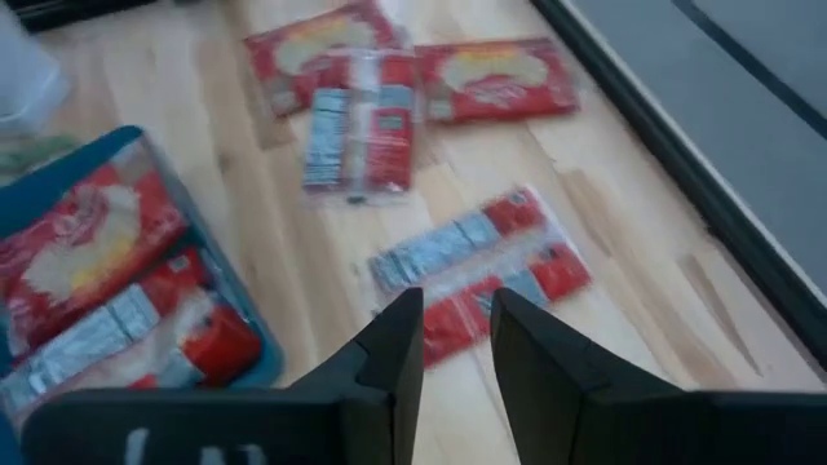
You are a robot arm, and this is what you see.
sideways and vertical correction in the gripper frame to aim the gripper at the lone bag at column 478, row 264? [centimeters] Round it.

4 right / 9 down

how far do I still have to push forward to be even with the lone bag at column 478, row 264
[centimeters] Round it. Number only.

23

